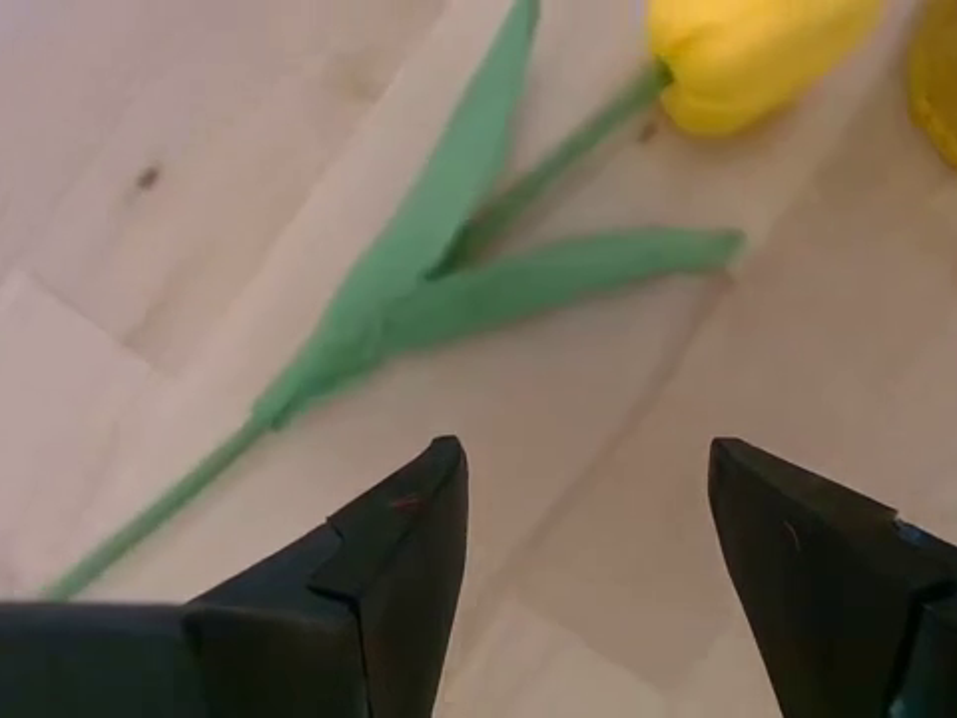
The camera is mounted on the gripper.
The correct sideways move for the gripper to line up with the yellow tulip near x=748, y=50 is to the right.
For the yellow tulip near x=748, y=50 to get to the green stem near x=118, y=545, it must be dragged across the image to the left.
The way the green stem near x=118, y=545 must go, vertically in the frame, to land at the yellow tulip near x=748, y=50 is up.
